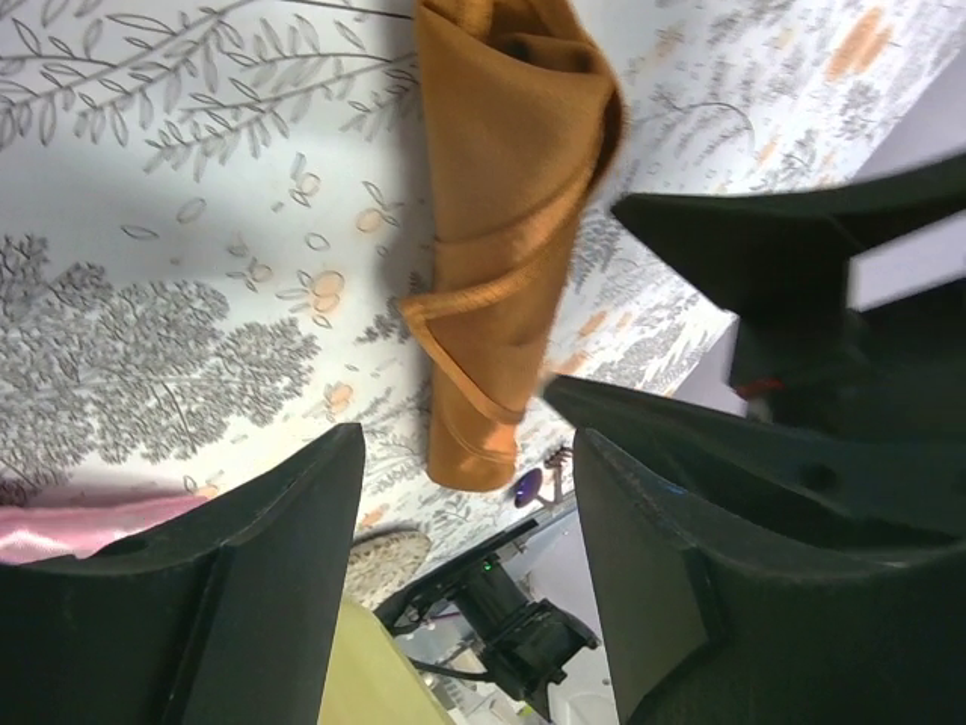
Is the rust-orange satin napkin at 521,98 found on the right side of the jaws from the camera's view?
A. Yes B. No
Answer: A. Yes
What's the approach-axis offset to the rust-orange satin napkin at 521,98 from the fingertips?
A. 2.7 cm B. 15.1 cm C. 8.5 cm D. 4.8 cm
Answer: D. 4.8 cm
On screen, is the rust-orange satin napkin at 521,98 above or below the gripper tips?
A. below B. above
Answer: B. above
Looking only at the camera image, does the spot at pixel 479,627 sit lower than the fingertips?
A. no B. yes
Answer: B. yes
